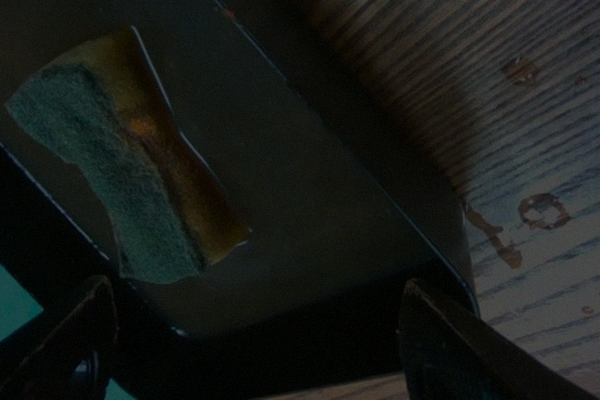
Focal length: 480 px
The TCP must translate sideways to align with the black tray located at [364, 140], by 2.8 centimetres right.
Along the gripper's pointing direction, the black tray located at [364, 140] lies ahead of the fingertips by 4.2 centimetres.
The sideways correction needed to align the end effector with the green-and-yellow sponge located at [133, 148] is 4.2 centimetres left.
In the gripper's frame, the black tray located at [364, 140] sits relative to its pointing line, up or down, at 1.6 centimetres up.
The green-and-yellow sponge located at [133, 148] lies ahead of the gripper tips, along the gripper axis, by 7.7 centimetres.
